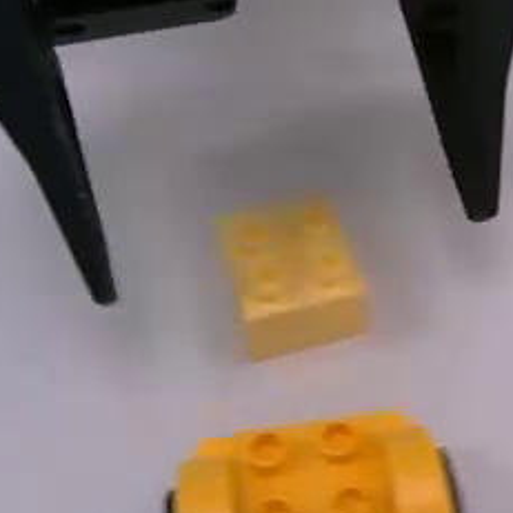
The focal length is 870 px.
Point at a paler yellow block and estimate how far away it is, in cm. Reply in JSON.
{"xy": [289, 256], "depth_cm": 23.6}
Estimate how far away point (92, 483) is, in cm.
21.2
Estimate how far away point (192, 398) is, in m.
0.227
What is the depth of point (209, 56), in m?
0.314
